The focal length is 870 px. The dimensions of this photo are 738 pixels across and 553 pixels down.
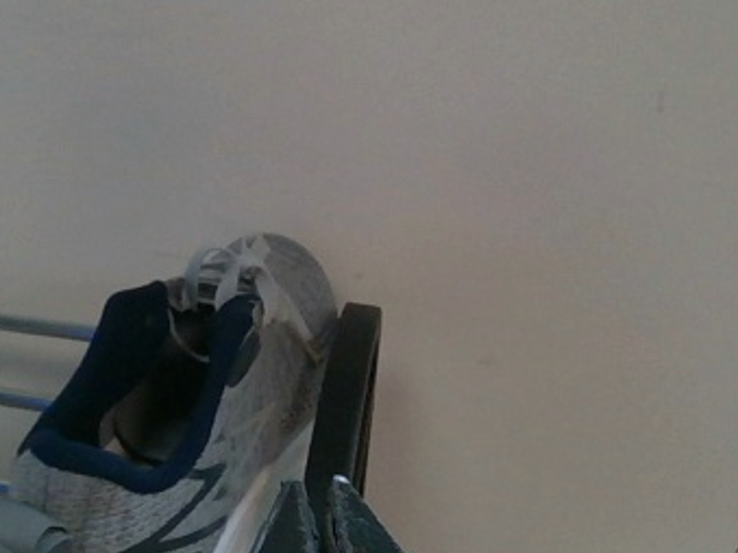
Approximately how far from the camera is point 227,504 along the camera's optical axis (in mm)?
311

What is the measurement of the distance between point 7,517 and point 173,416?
0.103m

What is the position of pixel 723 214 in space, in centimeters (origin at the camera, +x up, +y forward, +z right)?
(3.1, 47.8, 18.1)

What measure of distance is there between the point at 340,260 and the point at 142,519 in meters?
0.258

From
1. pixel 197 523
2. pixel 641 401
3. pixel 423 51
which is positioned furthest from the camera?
pixel 641 401

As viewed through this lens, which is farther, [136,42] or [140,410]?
[136,42]

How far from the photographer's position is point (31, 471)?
240mm

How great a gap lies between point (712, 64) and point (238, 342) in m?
0.269

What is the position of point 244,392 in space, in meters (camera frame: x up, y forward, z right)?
(-0.043, 0.319, -0.046)

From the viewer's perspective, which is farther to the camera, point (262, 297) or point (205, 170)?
point (205, 170)

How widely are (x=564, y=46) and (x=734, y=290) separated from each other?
17.3 centimetres

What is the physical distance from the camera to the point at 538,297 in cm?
50.8

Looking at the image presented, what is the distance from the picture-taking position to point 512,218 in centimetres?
48.2

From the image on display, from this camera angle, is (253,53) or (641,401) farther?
(641,401)

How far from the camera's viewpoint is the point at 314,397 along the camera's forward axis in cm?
39.9

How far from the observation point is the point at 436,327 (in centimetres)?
52.1

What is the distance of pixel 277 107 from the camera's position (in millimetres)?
452

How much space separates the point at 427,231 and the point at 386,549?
40.7 cm

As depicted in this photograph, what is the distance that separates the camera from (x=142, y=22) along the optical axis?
1.415 ft

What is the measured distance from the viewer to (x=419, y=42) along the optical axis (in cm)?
43.3

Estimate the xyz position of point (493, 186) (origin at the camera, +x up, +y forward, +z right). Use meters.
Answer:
(0.047, 0.472, 0.064)

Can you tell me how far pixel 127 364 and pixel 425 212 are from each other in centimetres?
21.7

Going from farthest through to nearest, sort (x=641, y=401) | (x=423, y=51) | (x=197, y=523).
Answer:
(x=641, y=401) → (x=423, y=51) → (x=197, y=523)
